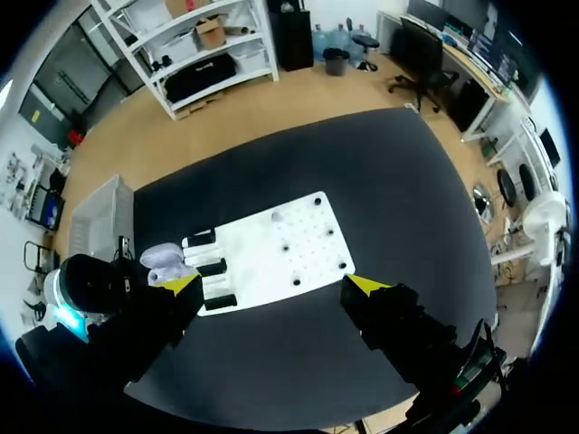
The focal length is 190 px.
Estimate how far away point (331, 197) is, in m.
0.349
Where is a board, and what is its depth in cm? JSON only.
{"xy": [298, 240], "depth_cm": 32.6}
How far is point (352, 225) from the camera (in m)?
0.325
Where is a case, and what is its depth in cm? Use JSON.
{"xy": [163, 262], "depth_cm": 15.1}
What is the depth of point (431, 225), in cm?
29.8
